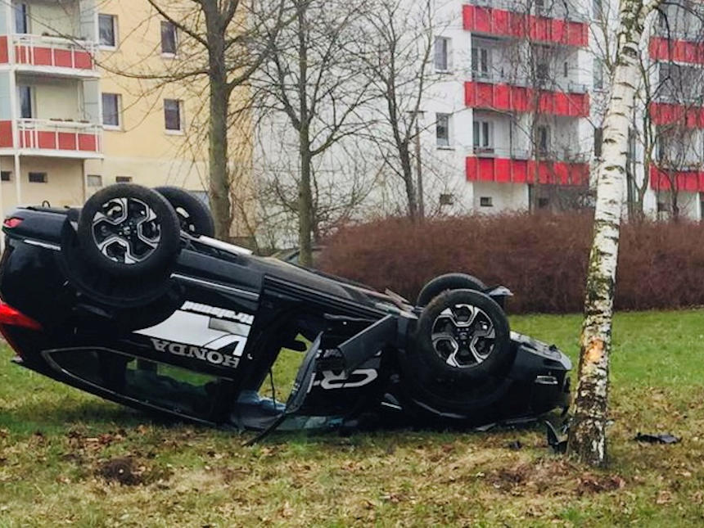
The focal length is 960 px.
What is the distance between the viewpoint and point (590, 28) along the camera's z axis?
29672 mm

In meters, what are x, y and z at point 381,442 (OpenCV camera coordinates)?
(0.22, 1.36, 7.35)

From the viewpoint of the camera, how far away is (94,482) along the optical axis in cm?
607

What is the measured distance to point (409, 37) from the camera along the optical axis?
32.8m

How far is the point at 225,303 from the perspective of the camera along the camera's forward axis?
722 cm

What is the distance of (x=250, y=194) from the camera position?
1265 inches

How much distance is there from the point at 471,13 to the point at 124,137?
1506 cm

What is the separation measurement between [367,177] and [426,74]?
4866mm

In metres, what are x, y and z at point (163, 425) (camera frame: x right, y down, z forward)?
(-1.54, 1.31, 7.87)

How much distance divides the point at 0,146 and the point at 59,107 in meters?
3.17

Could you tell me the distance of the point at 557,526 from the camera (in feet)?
16.8

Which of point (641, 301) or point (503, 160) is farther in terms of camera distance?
point (503, 160)

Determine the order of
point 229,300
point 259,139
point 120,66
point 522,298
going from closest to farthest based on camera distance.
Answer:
point 229,300 → point 522,298 → point 259,139 → point 120,66

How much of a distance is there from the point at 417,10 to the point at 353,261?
15.9 metres

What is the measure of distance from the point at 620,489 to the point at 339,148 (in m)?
31.8

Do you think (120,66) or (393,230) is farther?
(120,66)

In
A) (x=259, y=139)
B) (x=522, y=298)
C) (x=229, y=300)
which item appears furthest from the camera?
(x=259, y=139)

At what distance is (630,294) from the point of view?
22.1 m

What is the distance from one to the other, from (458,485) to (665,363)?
23.1ft

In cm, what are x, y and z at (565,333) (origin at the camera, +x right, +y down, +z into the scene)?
(373, 122, 1686)

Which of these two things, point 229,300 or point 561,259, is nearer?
point 229,300

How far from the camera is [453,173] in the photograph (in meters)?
40.4

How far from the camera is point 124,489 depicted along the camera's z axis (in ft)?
19.4
